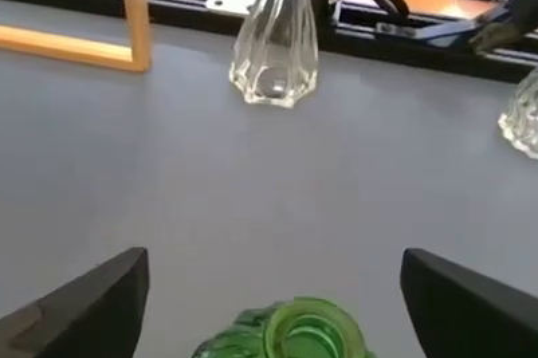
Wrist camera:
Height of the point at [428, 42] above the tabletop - 2.1 cm
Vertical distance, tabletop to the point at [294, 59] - 2.7 cm
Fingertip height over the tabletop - 9.3 cm
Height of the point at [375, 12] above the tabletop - 2.4 cm
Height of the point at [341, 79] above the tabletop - 0.0 cm
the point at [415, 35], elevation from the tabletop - 2.3 cm
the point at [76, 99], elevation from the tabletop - 0.0 cm
